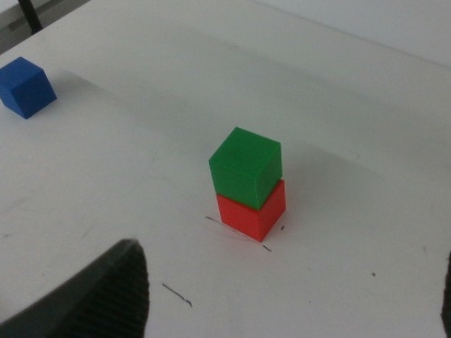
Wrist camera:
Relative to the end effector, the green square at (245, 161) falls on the left.
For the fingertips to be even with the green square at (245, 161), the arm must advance 0.32 m.
